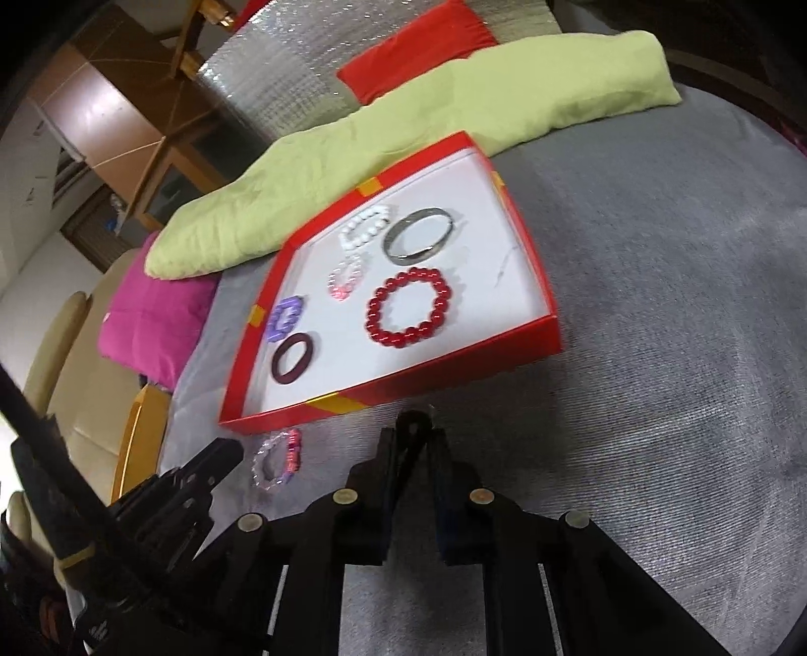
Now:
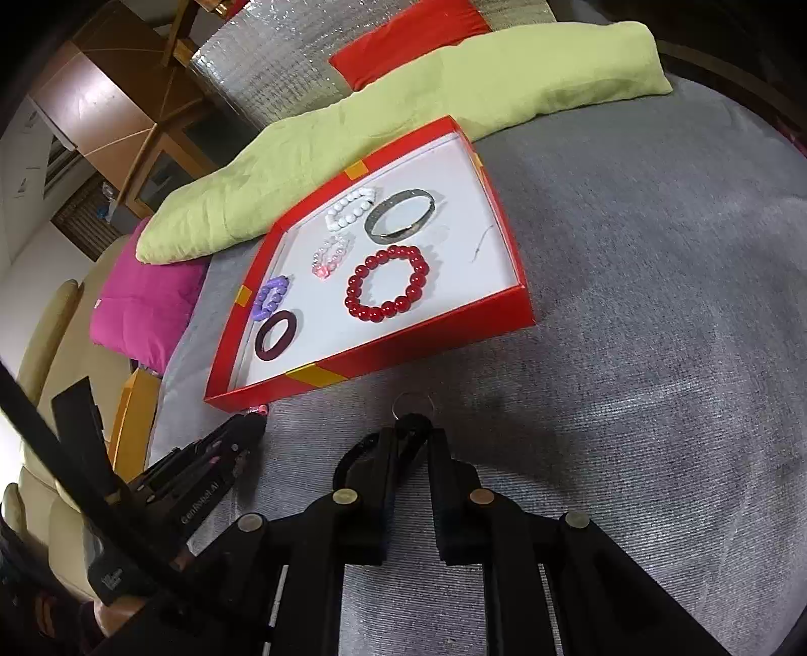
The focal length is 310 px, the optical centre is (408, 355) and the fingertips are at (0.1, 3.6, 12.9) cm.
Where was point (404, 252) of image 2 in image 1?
[425, 275]
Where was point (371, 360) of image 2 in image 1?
[396, 389]
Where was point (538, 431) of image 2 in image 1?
[567, 461]
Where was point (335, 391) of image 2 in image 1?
[356, 418]
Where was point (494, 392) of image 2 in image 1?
[523, 422]
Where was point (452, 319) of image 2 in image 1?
[483, 349]
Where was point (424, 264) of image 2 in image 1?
[447, 288]
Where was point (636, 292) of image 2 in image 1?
[662, 316]
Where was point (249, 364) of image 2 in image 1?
[265, 387]
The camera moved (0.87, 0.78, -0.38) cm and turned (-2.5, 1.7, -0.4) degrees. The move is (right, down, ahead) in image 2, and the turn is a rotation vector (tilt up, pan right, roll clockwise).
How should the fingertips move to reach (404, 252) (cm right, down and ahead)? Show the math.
In image 1: (425, 275)
Lens distortion: small
With the camera's turn undone = (425, 275) rotated by (2.5, -1.7, 0.4) degrees = (417, 261)
Disparity in x = 417 − 404 = 13 px
Pixels from centre = 417 − 408 = 9 px
Depth = (focal length × move right − pixels from centre × move ahead) / disparity = (310 × 0.87 − 9 × (-0.38)) / 13 = (269.7 − (-3.42)) / 13 = 273.12 / 13 = 21.0 cm
Right of the camera ≈ -0.3 cm
Down from the camera ≈ -7.2 cm
Offset = (right, down, depth) − fingertips = (-0.3, -7.2, 21.0) − (0.1, 3.6, 12.9) = (-0.4, -10.8, 8.1) cm
Is that point where the fingertips would close? no
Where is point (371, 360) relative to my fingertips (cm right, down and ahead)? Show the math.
In image 1: (396, 389)
Lens distortion: small
With the camera's turn undone = (396, 389) rotated by (2.5, -1.7, 0.4) degrees = (387, 375)
Disparity in x = 387 − 371 = 16 px
Pixels from centre = 387 − 408 = -21 px
Depth = (focal length × move right − pixels from centre × move ahead) / disparity = (310 × 0.87 − (-21) × (-0.38)) / 16 = (269.7 − 7.98) / 16 = 261.72 / 16 = 16.4 cm
Right of the camera = (x − centre x) × depth / focal length = (371 − 408) × 16.4 / 310 = -2.0 cm
Down from the camera = (y − centre y) × depth / focal length = (360 − 355) × 16.4 / 310 = 0.3 cm
Offset = (right, down, depth) − fingertips = (-2.0, 0.3, 16.4) − (0.1, 3.6, 12.9) = (-2.1, -3.3, 3.5) cm
Is that point where the fingertips would close? no
